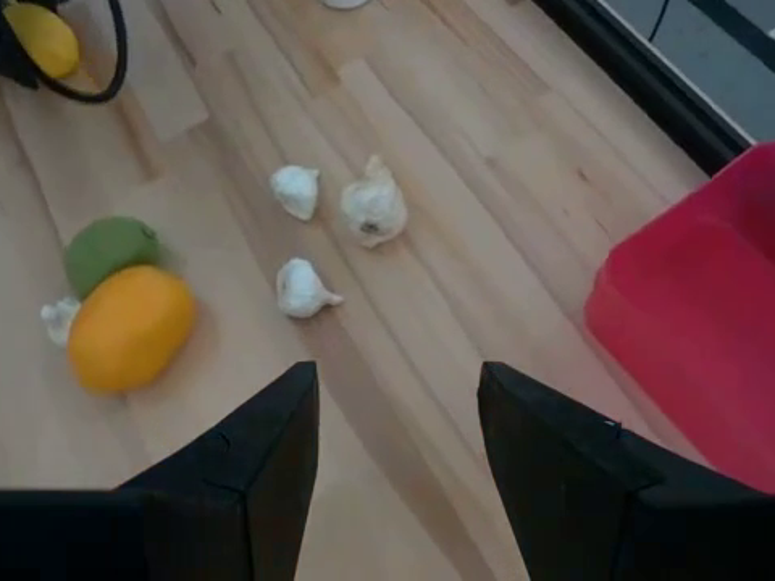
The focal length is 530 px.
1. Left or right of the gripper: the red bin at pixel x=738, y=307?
right
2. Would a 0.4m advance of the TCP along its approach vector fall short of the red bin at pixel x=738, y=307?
no
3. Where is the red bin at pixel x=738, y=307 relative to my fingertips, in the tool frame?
0.210m right, 0.057m down, 0.183m forward
